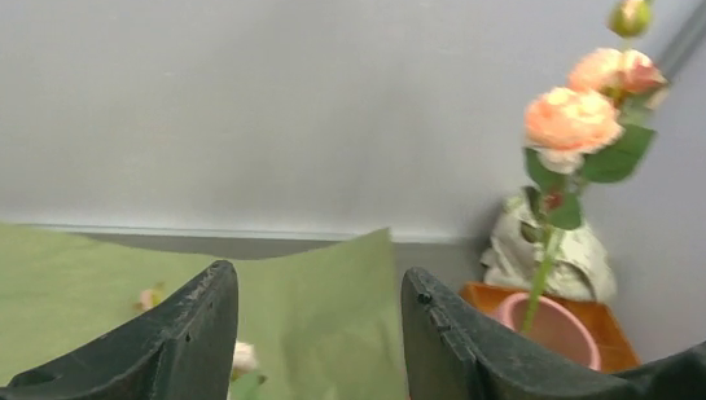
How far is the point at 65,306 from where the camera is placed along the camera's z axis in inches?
24.42

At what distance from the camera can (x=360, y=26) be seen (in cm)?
67.7

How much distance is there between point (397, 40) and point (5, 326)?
0.558 m

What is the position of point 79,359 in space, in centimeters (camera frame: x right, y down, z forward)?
(-4.2, 2.4, 8.3)

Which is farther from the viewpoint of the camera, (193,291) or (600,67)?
(600,67)

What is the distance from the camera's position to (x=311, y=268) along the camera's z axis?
2.474 feet

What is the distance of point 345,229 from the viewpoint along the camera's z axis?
90.3cm

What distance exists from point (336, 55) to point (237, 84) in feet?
0.413

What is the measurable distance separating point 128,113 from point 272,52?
184mm

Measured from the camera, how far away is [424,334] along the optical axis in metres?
0.112

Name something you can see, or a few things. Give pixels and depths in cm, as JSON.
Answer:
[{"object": "vase", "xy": [555, 326], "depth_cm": 49.4}]

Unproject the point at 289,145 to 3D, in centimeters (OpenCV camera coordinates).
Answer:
(-8.7, -7.4, 76.0)

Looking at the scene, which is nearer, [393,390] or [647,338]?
[393,390]

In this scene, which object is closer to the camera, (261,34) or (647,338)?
(261,34)

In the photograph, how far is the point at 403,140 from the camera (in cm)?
82.0

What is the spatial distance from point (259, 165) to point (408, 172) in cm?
23.7

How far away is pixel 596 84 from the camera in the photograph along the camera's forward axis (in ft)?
1.450

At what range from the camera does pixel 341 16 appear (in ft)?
2.159
